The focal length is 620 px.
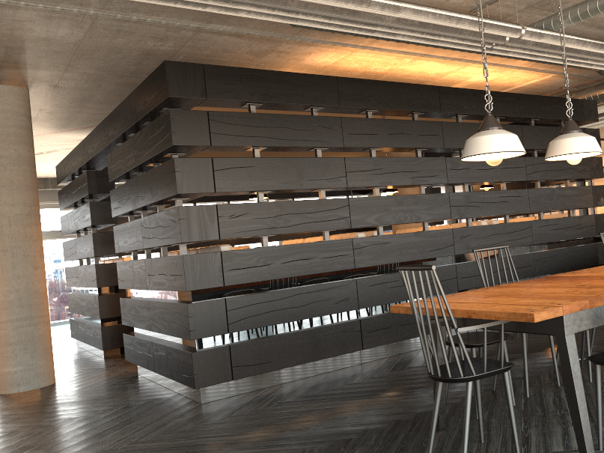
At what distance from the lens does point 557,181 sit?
7.65 m

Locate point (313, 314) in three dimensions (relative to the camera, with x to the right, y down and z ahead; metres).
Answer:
(0.12, 0.79, 5.79)

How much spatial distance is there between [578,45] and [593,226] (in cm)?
323

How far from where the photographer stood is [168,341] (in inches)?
243

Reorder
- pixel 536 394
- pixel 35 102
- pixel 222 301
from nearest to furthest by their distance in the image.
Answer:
pixel 536 394 → pixel 222 301 → pixel 35 102

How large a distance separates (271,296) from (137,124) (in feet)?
7.03

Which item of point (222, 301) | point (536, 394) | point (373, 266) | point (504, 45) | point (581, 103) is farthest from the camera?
point (581, 103)

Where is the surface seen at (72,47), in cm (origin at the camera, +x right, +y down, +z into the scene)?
(-192, -156, 621)

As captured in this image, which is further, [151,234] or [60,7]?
[151,234]

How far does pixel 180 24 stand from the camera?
18.4 feet

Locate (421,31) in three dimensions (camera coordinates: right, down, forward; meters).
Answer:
(0.87, -1.47, 4.62)

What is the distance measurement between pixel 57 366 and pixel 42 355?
1486mm

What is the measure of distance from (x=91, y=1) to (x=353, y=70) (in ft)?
9.49

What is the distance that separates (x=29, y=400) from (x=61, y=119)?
3.90 meters

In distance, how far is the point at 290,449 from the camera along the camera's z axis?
3.82 metres

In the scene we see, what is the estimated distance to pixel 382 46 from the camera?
6.30m

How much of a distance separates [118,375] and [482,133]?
5.51 metres

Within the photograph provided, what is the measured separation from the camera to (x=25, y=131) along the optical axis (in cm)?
751

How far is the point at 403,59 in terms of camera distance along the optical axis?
679 centimetres

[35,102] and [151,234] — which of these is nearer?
[151,234]

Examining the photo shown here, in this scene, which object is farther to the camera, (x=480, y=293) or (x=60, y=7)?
(x=60, y=7)

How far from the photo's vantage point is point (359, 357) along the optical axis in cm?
602

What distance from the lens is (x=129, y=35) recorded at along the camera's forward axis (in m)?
5.90
